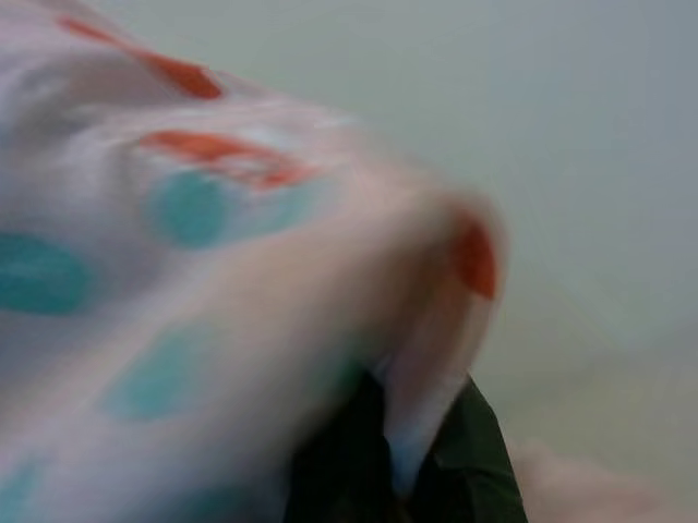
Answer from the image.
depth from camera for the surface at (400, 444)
The surface at (400, 444) sits about 2.7 in away.
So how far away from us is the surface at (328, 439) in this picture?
Close to 2.6 in.
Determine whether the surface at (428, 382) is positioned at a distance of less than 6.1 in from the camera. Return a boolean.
true
